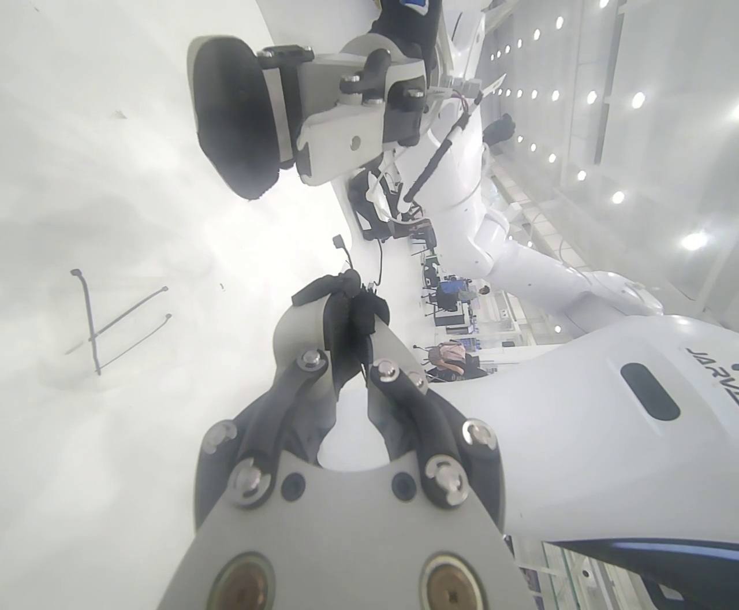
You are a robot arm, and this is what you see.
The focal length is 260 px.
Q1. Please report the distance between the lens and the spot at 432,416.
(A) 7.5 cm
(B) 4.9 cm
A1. A

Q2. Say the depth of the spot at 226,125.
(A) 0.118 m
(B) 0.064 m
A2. A

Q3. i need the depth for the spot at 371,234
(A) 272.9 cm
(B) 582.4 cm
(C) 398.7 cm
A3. A

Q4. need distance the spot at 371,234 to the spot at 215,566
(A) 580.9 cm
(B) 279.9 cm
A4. B

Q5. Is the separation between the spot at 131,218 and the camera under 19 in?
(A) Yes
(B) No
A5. A

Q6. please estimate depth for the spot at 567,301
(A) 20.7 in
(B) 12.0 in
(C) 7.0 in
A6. A

